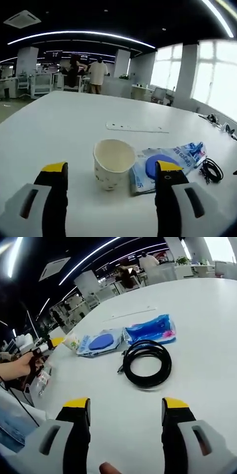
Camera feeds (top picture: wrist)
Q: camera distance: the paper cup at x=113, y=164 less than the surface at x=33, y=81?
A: Yep.
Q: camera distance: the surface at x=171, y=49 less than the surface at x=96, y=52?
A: Yep.
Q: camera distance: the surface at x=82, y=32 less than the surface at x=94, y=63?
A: Nope.
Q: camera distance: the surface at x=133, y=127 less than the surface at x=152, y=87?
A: Yep.
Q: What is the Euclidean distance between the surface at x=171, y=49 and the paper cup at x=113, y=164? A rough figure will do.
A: 4.3 m.
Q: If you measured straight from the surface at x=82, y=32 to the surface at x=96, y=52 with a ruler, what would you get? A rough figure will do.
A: 2.3 m.
